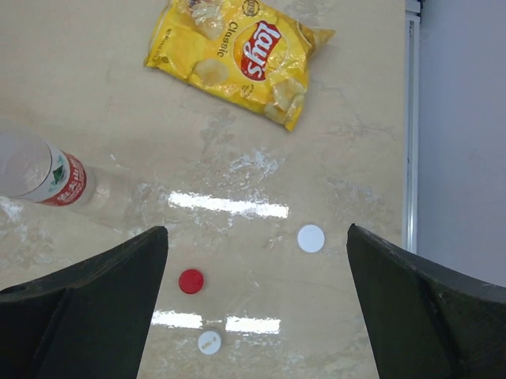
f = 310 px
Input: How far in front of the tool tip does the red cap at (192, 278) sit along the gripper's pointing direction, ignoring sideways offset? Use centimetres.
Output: 9.1 centimetres
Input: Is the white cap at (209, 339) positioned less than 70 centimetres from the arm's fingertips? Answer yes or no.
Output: yes
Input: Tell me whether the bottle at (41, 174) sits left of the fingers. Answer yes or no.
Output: yes
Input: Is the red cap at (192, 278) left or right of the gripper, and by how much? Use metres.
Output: 0.085 metres left
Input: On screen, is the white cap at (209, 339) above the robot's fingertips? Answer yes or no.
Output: no
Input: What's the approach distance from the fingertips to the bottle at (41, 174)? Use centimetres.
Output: 10.7 centimetres
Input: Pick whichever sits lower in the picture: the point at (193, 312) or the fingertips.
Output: the point at (193, 312)
